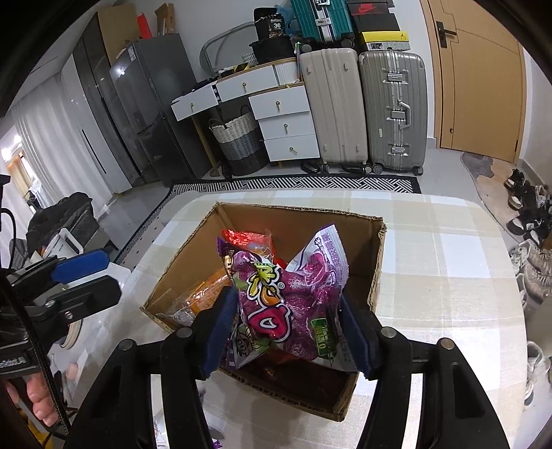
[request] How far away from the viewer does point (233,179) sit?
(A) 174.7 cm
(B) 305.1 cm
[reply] (A)
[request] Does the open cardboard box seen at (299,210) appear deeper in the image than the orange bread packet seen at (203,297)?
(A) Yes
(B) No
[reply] (A)
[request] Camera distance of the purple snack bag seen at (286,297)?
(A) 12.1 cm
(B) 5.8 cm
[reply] (A)
